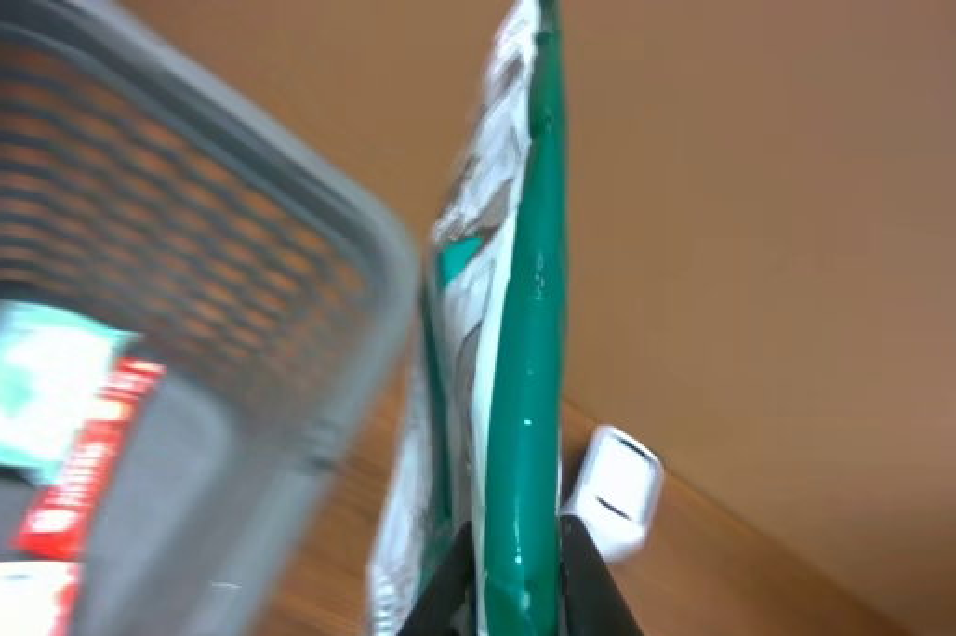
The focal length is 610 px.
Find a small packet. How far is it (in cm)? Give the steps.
Location: (54, 529)
Endpoints: (44, 556), (133, 360)
Apparent span = √((133 − 44)² + (556 − 360)²) = 215 px
Physical span ≈ 14.5 cm
Depth = focal length × physical span ÷ apparent span = 610 × 14.5 ÷ 215 = 41.1 cm
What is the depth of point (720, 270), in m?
0.63
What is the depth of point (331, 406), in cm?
29.3
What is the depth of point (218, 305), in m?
0.43
